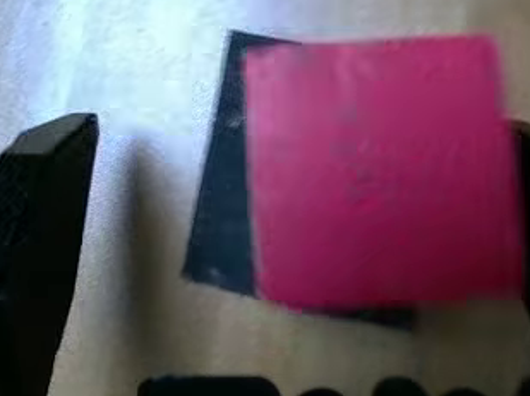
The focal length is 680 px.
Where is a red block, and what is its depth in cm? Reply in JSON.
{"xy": [381, 168], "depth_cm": 10.4}
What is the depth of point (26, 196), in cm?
9.5
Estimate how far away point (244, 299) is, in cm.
13.8
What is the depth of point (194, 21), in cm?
14.6
